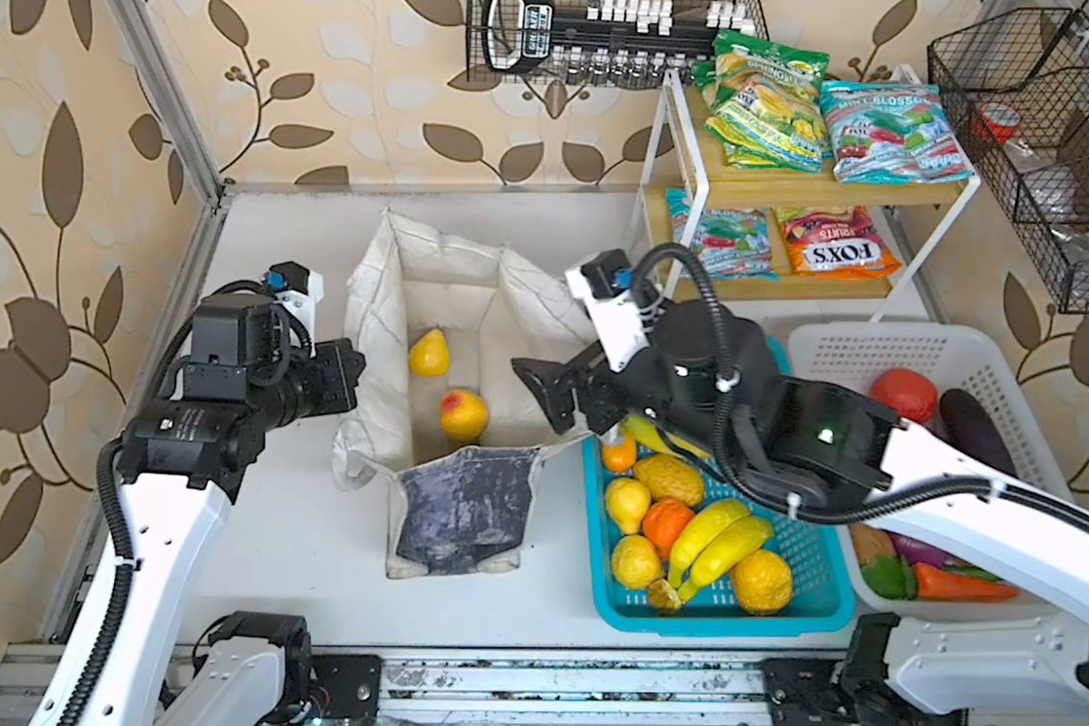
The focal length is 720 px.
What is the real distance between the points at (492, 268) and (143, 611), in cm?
49.3
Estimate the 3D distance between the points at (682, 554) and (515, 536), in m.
0.182
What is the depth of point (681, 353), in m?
0.477
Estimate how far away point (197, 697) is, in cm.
55.8
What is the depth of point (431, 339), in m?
0.985
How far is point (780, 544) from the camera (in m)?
0.838
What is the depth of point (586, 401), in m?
0.571
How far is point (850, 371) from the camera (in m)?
0.968
